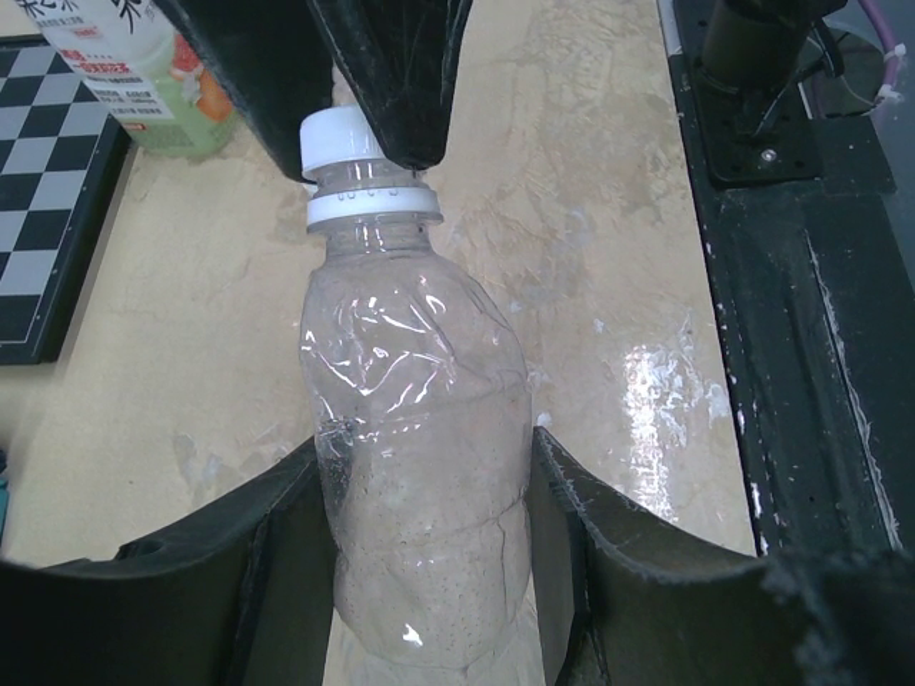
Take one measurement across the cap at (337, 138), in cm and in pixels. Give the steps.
Actual span ~ 1.2 cm
Opposite edges: (330, 109), (342, 160)
Span in the image = sqrt((342 - 330)**2 + (160 - 109)**2) = 52 px
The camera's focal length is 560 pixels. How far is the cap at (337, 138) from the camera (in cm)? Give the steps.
Distance = focal length * actual span / span in the image = 560 * 1.2 / 52 = 12.9 cm
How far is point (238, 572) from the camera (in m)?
0.07
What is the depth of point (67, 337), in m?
0.38
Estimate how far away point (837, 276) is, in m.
0.34
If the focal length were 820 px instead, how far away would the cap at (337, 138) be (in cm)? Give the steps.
Distance = focal length * actual span / span in the image = 820 * 1.2 / 52 = 18.9 cm
